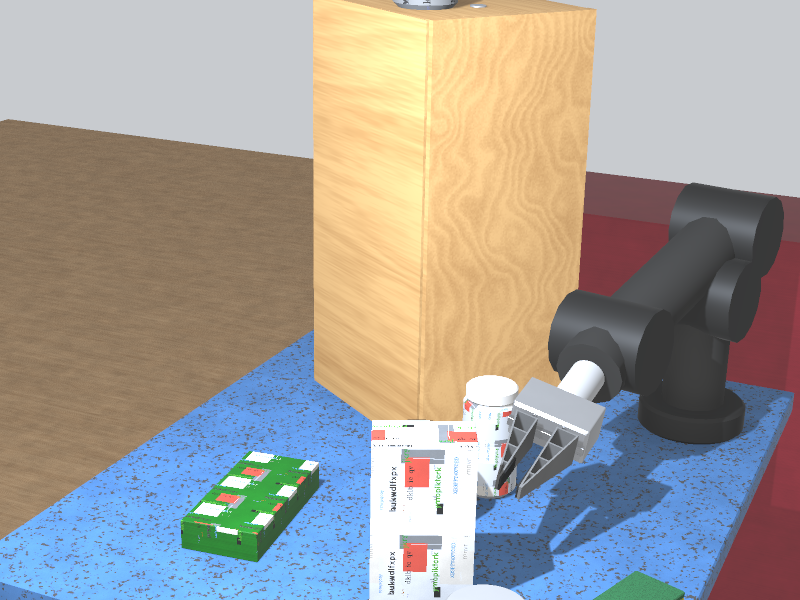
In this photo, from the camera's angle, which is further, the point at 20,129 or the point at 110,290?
the point at 20,129

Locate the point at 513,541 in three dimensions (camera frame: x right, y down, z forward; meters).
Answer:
(0.123, 0.261, 1.453)

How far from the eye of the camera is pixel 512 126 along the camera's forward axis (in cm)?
157.3

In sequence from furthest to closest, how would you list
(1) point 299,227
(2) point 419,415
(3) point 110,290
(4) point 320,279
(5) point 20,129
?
1. (5) point 20,129
2. (1) point 299,227
3. (3) point 110,290
4. (4) point 320,279
5. (2) point 419,415

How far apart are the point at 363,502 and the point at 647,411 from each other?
41.2 cm

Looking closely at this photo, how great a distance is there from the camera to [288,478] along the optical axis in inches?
59.40

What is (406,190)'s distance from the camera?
1.57 m

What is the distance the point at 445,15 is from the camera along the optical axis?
4.974 ft

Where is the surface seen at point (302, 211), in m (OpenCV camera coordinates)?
(-0.413, -0.375, 5.688)

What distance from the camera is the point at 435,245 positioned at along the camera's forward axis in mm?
1565

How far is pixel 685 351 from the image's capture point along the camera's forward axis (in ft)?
5.51

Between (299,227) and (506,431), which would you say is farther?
(299,227)

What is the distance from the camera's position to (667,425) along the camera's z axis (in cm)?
169.2

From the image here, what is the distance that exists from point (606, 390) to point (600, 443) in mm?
185

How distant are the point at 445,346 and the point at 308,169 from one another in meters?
4.83

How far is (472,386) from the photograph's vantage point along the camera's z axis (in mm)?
1520

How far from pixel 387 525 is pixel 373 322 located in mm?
434
